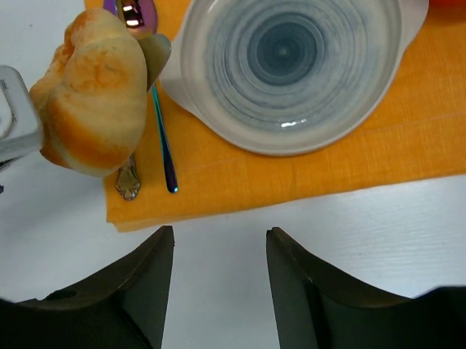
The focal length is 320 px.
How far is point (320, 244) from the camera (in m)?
0.279
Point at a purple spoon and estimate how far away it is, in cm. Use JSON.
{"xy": [133, 1], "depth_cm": 30.6}
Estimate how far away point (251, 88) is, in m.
0.288
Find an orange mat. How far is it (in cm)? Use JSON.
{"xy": [351, 160], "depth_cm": 26.9}
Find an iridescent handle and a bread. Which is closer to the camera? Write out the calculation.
Iridescent handle: at (162, 140), depth: about 31.6 cm
Bread: at (92, 91), depth: about 18.1 cm
Comparison: 18.1 < 31.6
Answer: bread
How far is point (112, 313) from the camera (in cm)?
6.6
